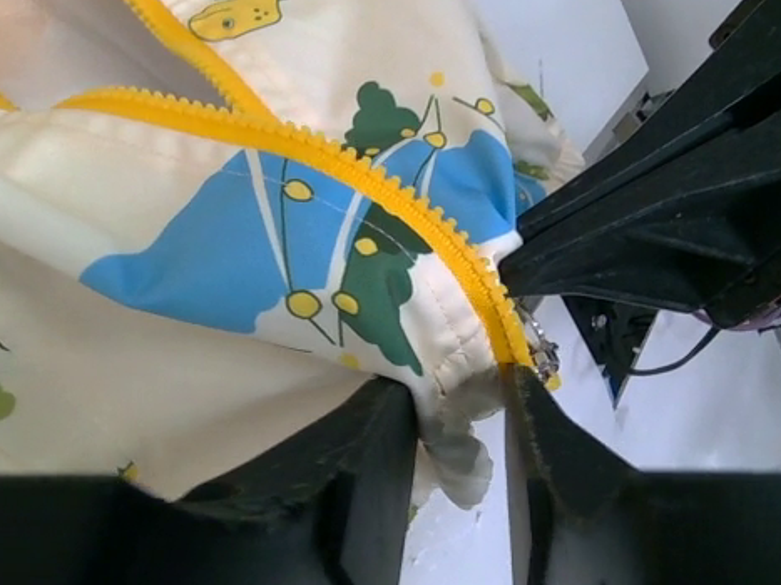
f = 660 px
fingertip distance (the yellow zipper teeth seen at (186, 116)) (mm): 84
